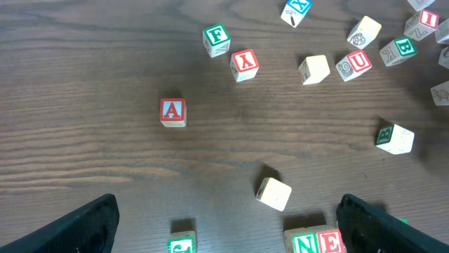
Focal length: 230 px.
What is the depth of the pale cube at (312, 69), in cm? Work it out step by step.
True span ≈ 4.0 cm
Opposite edges: (299, 73), (327, 65)
Span in pixels = sqrt((327 - 299)^2 + (73 - 65)^2) = 29 px
Depth = focal length * true span / span in pixels = 230 * 4.0 / 29 = 31.7 cm
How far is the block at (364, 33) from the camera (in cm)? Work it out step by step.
True span ≈ 3.3 cm
Opposite edges: (354, 26), (373, 39)
Span in pixels = sqrt((373 - 354)^2 + (39 - 26)^2) = 23 px
Depth = focal length * true span / span in pixels = 230 * 3.3 / 23 = 33.0 cm
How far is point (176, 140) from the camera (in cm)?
30.7
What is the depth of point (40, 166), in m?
0.285
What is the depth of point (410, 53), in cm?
33.8
